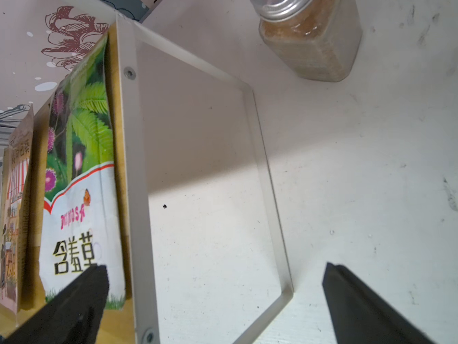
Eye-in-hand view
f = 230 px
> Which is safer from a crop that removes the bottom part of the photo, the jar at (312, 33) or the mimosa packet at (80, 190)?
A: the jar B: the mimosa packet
A: the jar
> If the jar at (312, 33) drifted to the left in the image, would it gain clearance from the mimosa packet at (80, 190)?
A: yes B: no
B: no
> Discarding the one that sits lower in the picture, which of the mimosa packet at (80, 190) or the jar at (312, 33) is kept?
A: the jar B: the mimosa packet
A: the jar
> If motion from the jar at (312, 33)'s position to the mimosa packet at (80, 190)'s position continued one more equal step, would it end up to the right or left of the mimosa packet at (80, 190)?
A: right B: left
B: left
